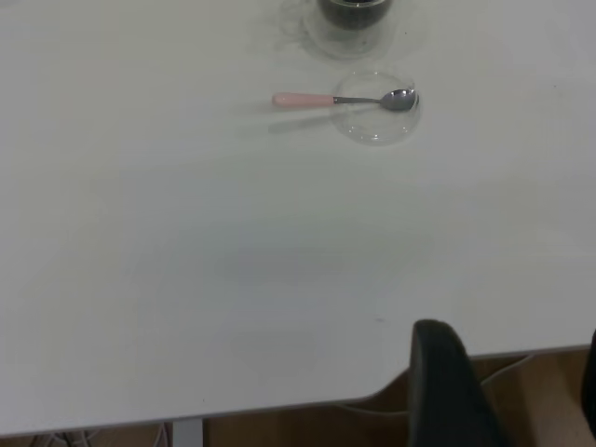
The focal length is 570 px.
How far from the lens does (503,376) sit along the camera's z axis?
1.216 metres

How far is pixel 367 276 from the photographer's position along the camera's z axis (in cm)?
48.8

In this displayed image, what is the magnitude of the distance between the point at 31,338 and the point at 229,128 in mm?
253

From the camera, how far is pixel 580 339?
1.537 ft

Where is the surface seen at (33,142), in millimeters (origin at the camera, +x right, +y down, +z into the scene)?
(-255, -83, 542)

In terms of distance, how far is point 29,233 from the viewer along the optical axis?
0.502 metres

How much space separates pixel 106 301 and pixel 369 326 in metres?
0.218

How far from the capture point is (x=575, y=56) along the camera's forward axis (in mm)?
594

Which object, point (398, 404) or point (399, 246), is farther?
point (398, 404)

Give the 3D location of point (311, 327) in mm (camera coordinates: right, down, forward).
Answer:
(6, 80, 468)

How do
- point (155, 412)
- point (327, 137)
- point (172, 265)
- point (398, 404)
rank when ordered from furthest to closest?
point (398, 404) → point (327, 137) → point (172, 265) → point (155, 412)

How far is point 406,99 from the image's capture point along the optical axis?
1.845 ft

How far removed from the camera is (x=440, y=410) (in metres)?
0.088

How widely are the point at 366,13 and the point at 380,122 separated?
10.1 cm

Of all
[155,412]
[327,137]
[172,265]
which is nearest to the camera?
[155,412]

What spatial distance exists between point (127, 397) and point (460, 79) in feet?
1.408

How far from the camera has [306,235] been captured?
19.82 inches

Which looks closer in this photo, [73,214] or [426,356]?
[426,356]

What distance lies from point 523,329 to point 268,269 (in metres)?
0.216

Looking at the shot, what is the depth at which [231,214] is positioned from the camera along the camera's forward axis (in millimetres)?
511

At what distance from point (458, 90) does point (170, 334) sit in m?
0.362

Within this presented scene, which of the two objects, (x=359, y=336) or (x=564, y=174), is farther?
(x=564, y=174)

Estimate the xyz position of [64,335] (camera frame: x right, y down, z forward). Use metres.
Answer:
(-0.193, 0.085, 0.464)
